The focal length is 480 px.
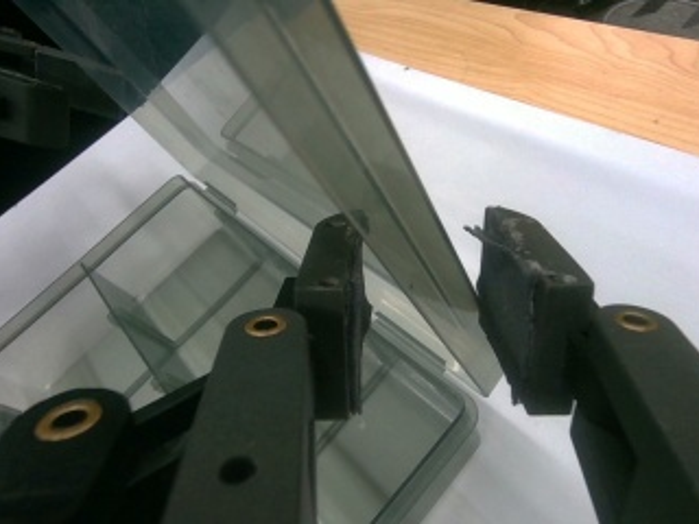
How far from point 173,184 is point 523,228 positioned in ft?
0.676

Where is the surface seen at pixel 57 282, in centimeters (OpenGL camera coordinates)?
(-14.1, -1.0, -24.2)

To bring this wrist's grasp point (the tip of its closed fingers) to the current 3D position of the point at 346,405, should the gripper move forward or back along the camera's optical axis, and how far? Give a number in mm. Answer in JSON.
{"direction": "back", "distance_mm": 31}

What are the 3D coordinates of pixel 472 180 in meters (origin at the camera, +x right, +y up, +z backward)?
(0.062, 0.041, -0.233)

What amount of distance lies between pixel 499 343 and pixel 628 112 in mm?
218

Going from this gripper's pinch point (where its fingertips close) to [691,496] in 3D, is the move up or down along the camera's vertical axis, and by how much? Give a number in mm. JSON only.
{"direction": "down", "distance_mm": 17}

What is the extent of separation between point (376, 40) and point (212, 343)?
10.78 inches

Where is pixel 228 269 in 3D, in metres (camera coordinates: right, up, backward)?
(-0.064, -0.004, -0.260)

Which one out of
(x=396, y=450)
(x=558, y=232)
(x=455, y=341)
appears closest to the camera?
(x=455, y=341)

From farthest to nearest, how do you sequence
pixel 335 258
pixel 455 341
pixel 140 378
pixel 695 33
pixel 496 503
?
pixel 695 33 > pixel 140 378 > pixel 496 503 > pixel 455 341 > pixel 335 258

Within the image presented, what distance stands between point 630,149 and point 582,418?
0.179m

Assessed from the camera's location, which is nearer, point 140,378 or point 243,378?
point 243,378

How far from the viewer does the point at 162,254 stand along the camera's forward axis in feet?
0.875

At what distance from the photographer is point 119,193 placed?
0.348 m

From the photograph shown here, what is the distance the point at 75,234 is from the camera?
339 millimetres

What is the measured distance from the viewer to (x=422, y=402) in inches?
7.02

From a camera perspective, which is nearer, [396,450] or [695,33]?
[396,450]

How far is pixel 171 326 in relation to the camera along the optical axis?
25.0cm

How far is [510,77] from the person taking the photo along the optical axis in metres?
0.296

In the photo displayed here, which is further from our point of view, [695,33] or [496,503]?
[695,33]

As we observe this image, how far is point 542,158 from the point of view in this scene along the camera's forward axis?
22.4 cm

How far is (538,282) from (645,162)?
0.168 m

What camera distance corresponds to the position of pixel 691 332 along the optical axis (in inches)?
6.14

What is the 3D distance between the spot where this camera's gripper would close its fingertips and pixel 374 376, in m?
0.090

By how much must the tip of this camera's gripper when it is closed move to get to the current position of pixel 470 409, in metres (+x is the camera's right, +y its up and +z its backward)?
(0.017, -0.036, -0.022)

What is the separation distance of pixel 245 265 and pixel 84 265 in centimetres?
7.6

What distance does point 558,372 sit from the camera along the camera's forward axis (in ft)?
0.256
